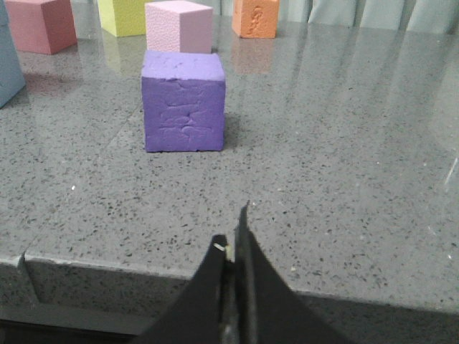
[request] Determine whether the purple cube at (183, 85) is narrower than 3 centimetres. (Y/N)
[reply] N.
